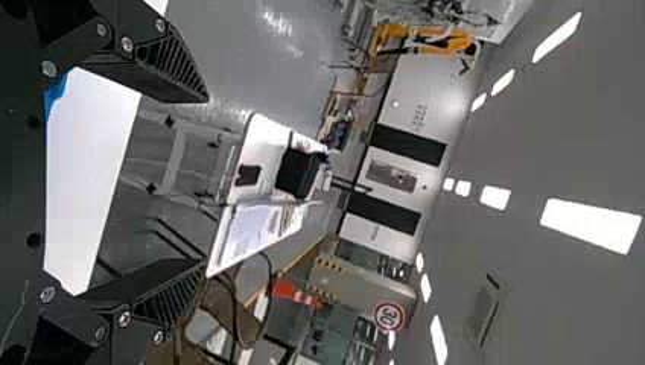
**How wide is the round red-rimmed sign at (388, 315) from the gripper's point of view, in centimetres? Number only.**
43

